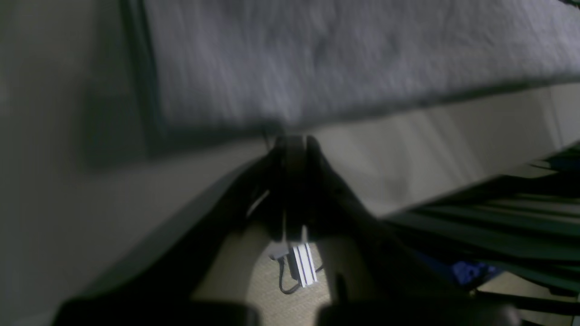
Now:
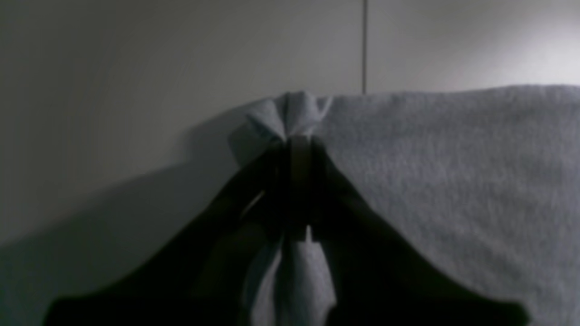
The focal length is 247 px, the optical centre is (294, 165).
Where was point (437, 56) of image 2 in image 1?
out of view
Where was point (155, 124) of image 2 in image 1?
out of view
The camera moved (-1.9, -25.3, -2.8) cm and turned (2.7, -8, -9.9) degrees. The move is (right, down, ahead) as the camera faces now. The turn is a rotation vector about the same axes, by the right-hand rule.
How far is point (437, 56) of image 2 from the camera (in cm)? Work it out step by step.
Same point in image 1: out of view, so can't triangulate
Estimated depth ≈ 14.0 cm
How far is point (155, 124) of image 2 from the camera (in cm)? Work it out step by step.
Same point in image 1: out of view, so can't triangulate
Estimated depth ≈ 12.4 cm
